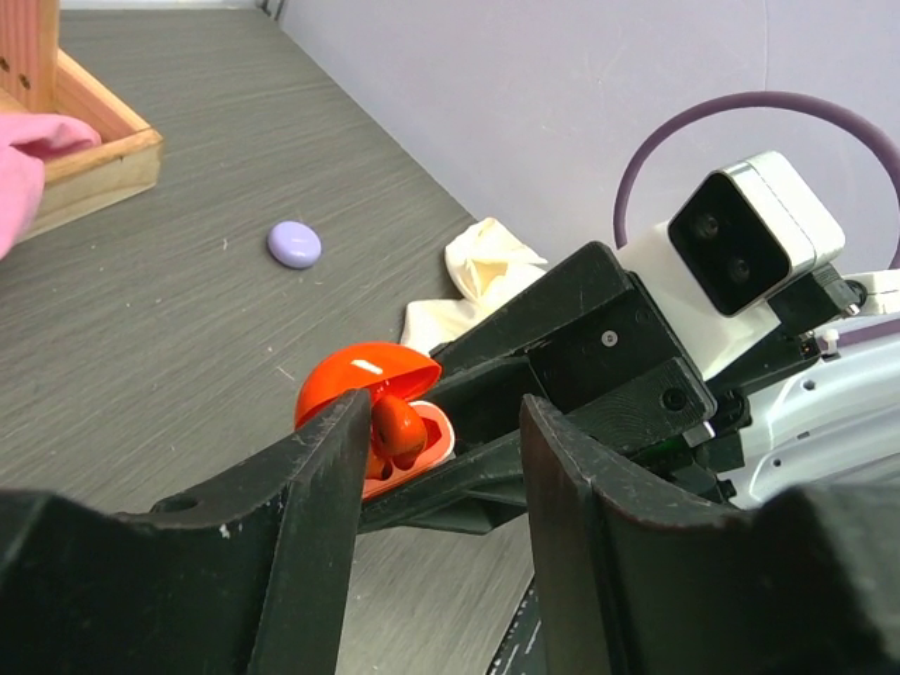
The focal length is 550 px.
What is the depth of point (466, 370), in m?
0.185
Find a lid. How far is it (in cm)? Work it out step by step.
Position in the image: (383, 369)
Edge pixels: (300, 392), (432, 360)
Apparent size = √((432 − 300)² + (392 − 360)²) = 136 px
Real size ≈ 3.8 cm
Distance = focal length × real size ÷ apparent size = 550 × 3.8 ÷ 136 = 15.4 cm
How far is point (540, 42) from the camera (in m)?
0.646
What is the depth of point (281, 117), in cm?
63.8
